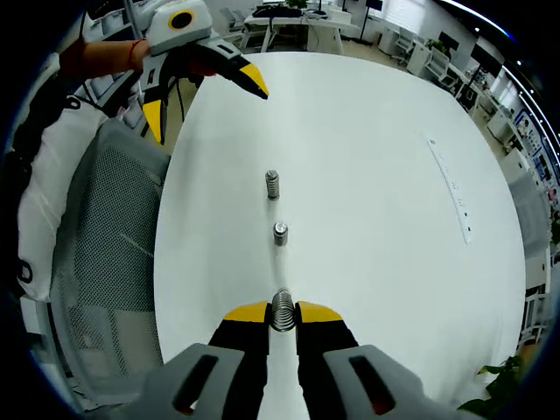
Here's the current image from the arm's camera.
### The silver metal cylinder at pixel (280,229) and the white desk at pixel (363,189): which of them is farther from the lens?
white desk

